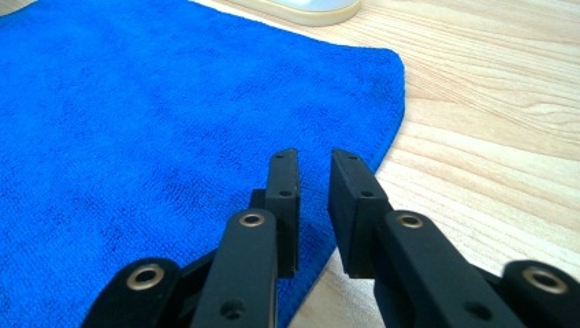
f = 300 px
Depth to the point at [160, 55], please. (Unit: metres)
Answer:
0.193
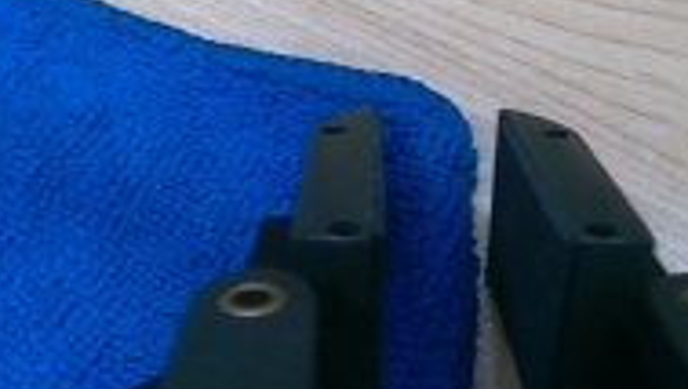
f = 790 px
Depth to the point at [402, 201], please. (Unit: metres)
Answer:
0.097
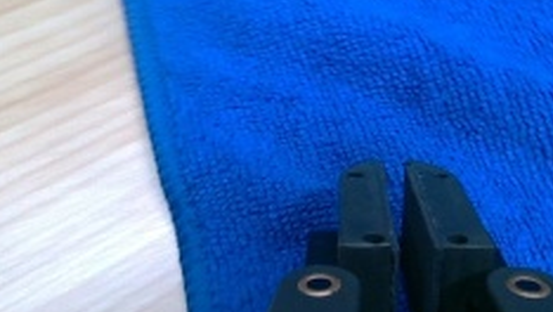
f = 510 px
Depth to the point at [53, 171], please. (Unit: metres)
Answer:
0.149
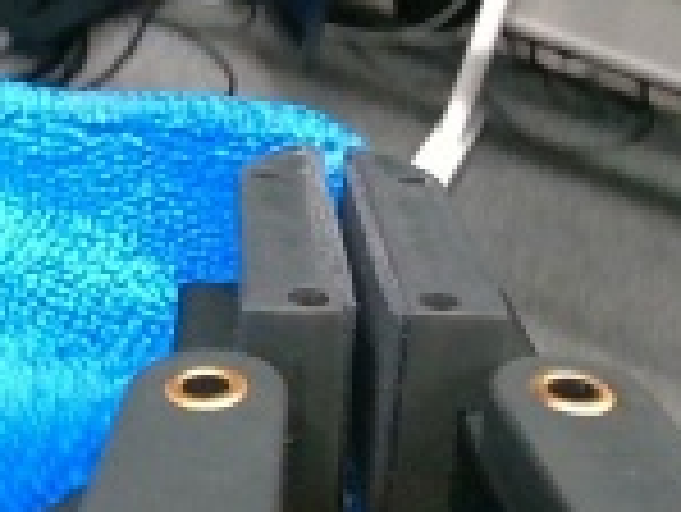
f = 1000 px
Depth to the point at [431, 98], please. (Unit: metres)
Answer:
1.802
